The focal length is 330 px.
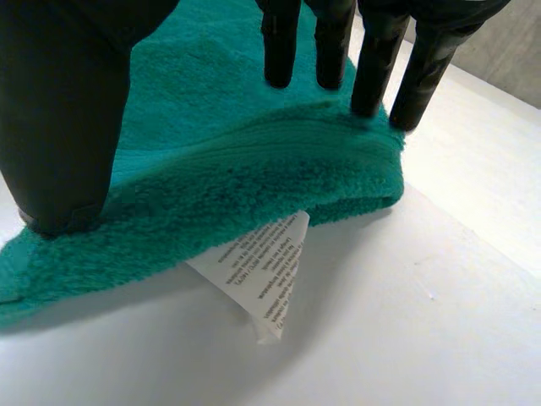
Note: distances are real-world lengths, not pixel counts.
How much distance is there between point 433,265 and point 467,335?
0.036 meters

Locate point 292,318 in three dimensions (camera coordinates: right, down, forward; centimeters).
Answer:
(0.9, 4.4, 12.5)

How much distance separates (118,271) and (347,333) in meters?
0.088

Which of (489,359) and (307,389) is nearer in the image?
(307,389)

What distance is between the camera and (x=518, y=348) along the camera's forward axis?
140 mm

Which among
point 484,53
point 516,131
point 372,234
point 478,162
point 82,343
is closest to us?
point 82,343

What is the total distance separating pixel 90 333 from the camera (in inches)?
4.27

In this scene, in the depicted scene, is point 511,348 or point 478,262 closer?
point 511,348

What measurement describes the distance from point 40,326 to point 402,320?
0.132 m

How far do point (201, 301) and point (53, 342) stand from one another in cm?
4.8

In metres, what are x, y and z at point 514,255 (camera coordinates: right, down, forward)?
(0.146, 0.033, 0.195)

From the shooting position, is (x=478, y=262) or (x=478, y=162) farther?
(x=478, y=162)

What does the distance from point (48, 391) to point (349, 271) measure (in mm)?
115

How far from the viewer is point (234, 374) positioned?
108mm

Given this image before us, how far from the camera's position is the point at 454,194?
230mm

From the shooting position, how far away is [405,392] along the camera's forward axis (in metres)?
0.115

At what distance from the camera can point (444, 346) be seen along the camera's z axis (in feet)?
0.427

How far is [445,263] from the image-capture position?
0.169 metres

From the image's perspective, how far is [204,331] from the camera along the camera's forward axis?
4.55 inches

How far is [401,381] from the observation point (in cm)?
11.7

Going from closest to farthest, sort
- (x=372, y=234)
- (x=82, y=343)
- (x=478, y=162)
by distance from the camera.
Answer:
1. (x=82, y=343)
2. (x=372, y=234)
3. (x=478, y=162)

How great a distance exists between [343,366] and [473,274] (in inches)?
3.85

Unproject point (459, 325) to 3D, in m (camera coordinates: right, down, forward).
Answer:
(0.082, 0.053, 0.140)
